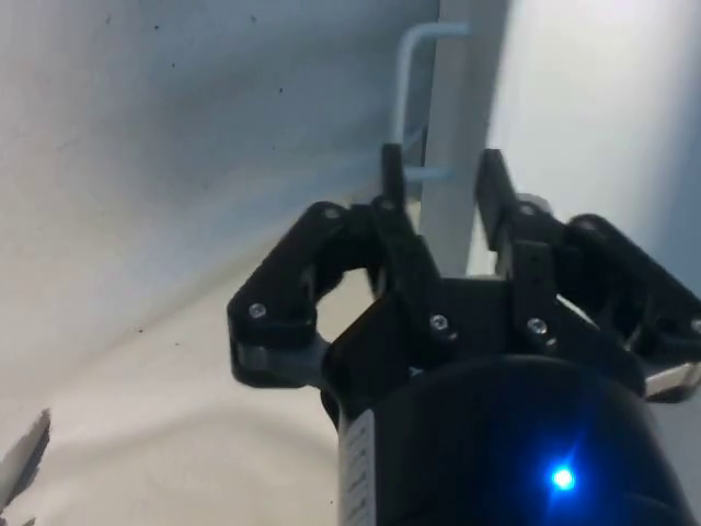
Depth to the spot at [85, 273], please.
47.8 cm

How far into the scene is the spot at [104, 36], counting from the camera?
41.3 cm

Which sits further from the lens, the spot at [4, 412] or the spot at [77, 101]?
the spot at [4, 412]

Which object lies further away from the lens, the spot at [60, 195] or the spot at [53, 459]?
the spot at [53, 459]

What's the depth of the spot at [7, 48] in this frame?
38.9 cm

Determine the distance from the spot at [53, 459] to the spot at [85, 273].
16.3 cm

